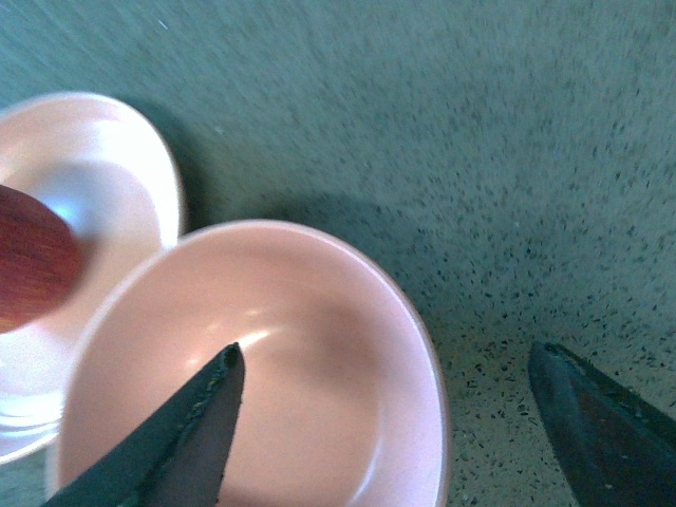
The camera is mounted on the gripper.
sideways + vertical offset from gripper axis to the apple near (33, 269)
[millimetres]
158 mm left; 37 mm down

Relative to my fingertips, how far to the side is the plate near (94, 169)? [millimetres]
159 mm left

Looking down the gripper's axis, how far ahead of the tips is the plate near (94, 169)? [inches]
Approximately 6.8 in

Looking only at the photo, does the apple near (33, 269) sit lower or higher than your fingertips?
Higher

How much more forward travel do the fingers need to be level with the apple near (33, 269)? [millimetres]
Approximately 98 mm

